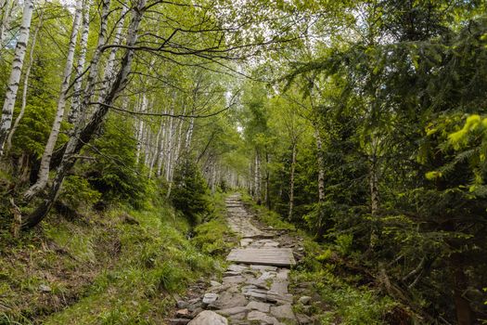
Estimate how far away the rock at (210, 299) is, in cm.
540.4
